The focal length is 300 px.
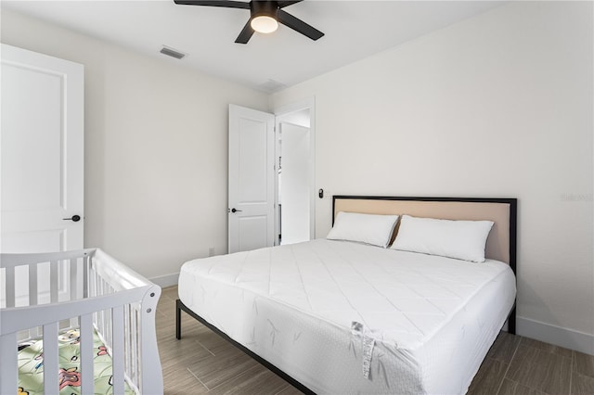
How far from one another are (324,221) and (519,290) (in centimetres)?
206

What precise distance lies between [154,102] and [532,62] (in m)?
3.52

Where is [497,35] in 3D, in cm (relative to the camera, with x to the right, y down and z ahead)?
(162, -131, 239)

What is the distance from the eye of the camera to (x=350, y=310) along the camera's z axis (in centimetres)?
131

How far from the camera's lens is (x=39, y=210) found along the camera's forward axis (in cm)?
240

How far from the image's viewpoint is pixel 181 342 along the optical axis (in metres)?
2.16

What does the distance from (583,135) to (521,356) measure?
5.12 feet

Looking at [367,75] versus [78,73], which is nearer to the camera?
[78,73]

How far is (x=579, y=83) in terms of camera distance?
80.4 inches

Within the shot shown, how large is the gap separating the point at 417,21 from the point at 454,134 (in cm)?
104

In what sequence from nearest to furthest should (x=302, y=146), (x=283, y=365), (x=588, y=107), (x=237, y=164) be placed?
(x=283, y=365) < (x=588, y=107) < (x=237, y=164) < (x=302, y=146)

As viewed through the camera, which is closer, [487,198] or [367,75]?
[487,198]

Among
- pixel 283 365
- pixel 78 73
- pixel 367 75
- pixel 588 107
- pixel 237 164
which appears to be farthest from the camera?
pixel 237 164

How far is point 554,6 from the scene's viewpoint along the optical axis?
2.14 meters

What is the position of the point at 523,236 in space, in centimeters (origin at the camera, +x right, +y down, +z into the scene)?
(175, 30, 228)

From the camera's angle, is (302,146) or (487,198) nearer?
(487,198)

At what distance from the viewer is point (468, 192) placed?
8.40 ft

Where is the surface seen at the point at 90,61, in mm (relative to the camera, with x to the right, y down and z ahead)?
(-1981, -1304, 2836)

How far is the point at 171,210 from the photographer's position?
3441 mm

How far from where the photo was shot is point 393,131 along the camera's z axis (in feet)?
10.2

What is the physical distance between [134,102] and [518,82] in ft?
11.6

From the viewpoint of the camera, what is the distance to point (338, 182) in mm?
3602

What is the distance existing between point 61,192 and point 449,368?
9.91ft
